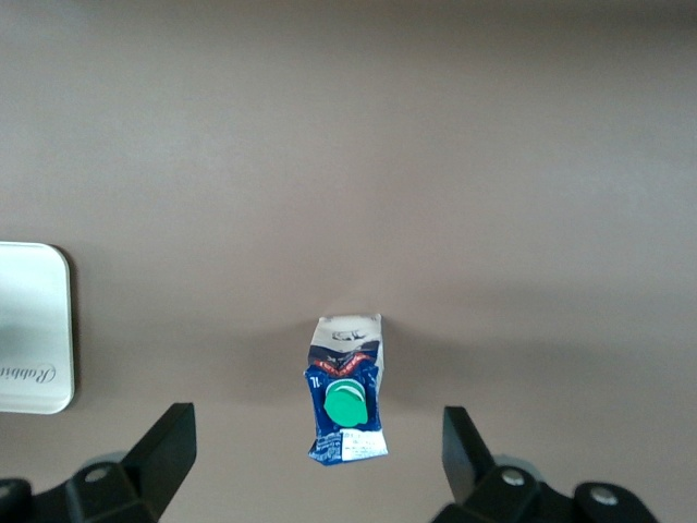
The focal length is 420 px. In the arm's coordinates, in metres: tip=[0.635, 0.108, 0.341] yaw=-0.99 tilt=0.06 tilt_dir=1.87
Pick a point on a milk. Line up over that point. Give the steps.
Milk: at (345, 403)
Going straight down, the gripper lands at: (356, 284)
Gap right in the picture ≈ -0.002 m
Gap up in the picture ≈ -0.067 m
Picture right, in the arm's axes = (cos(yaw), sin(yaw)) = (cos(-0.99), sin(-0.99)) = (0.549, -0.836)
Picture up, in the arm's axes = (-sin(yaw), cos(yaw)) = (0.836, 0.549)
Move = gap right × picture right + gap up × picture up = -0.002 × (0.549, -0.836) + (-0.067) × (0.836, 0.549) = (-0.057, -0.035) m
Goal = tip + move = (0.635, 0.108) + (-0.057, -0.035) = (0.578, 0.073) m
Length of the move = √((-0.057)² + (-0.035)²) = 0.067 m
Already lined up (within 0.02 m)? 0.067 ≥ 0.02, so no
